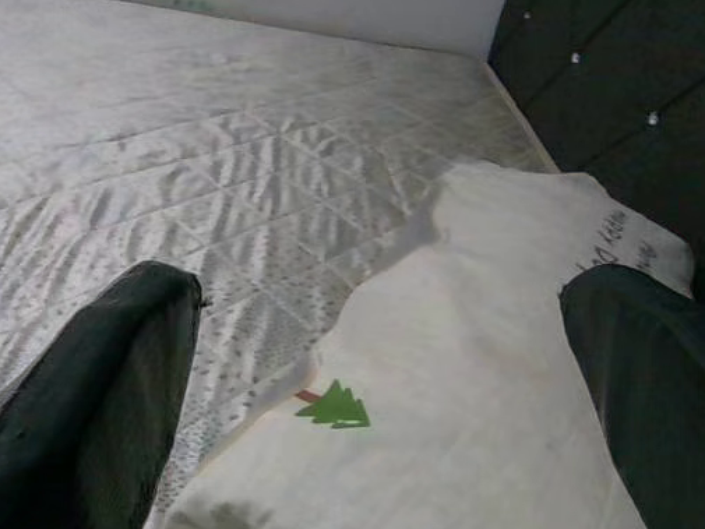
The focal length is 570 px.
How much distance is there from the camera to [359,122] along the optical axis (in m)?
1.005

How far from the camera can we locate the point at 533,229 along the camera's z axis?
0.537m

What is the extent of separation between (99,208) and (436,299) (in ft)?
1.513

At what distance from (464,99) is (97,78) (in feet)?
2.288

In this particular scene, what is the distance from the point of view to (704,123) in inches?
26.99

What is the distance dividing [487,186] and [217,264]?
32.2 cm

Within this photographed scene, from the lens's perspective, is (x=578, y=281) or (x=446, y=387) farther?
(x=446, y=387)

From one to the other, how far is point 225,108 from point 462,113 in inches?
18.00

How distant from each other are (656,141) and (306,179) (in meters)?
0.483

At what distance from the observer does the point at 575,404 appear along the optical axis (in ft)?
1.287

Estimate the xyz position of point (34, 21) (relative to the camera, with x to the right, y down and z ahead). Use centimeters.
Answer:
(-62.3, -47.5, 108.6)

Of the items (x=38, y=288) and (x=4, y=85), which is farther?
(x=4, y=85)

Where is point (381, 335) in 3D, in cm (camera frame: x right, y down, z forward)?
(2.2, 5.4, 43.6)

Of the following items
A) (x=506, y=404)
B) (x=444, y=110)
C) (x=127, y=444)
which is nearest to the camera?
(x=127, y=444)

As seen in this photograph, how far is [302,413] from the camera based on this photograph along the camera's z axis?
0.380 m

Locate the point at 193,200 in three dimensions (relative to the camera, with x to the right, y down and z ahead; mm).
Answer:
(-211, -85, 745)

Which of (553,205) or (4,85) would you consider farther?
(4,85)

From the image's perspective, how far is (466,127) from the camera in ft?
3.475

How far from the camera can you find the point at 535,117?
109.5cm

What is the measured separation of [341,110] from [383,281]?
23.73 inches

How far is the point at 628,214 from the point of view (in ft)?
2.009

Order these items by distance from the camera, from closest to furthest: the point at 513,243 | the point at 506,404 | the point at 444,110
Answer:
the point at 506,404
the point at 513,243
the point at 444,110

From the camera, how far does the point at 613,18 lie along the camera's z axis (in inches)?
34.57
